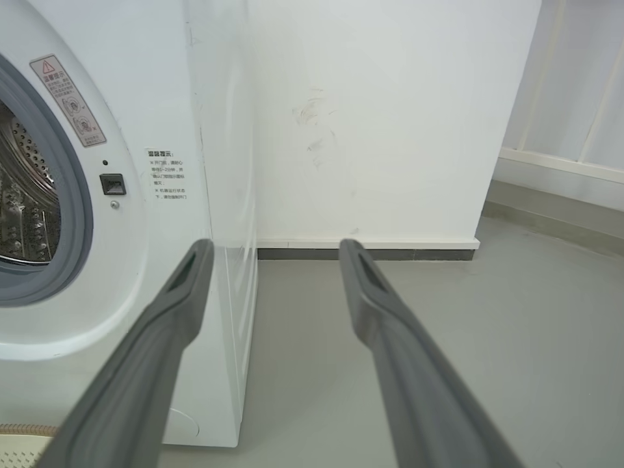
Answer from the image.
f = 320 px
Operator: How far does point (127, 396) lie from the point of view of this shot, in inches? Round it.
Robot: Point (127, 396) appears at a camera distance of 2 in.
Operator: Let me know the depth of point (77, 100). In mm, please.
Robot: The estimated depth of point (77, 100) from the camera is 264 mm.
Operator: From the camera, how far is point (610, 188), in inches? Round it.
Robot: Point (610, 188) sits 54 in from the camera.
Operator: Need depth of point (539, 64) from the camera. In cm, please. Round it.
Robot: Relative to the camera, point (539, 64) sits at a depth of 129 cm.
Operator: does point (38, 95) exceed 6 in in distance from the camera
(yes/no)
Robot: Yes.
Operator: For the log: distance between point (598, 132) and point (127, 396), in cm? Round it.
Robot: From point (598, 132) to point (127, 396) it is 169 cm.
